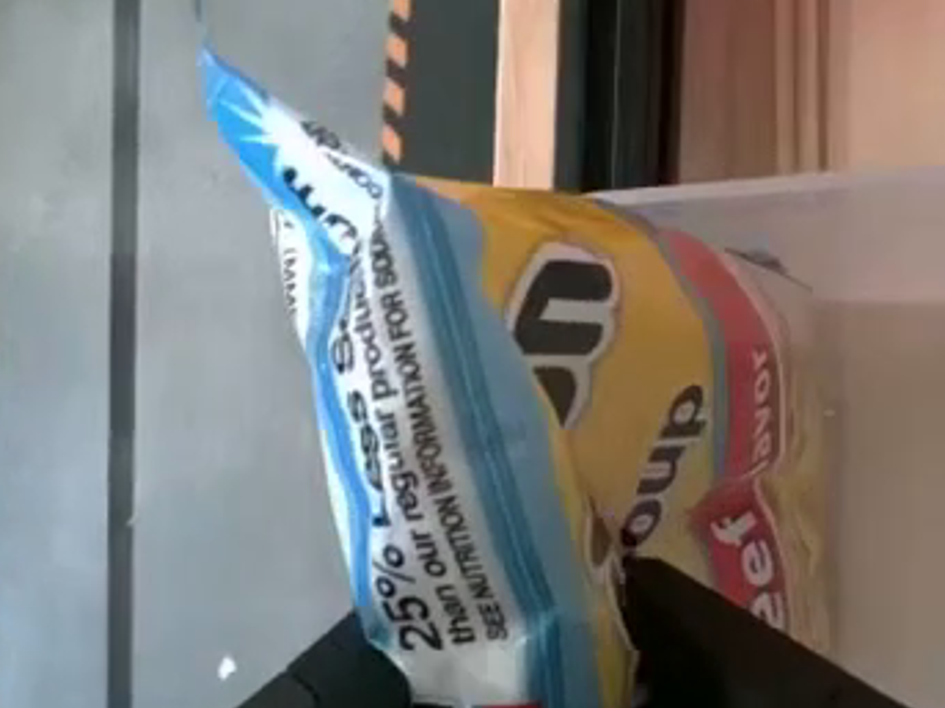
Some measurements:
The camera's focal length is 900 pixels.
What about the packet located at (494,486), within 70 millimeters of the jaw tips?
yes
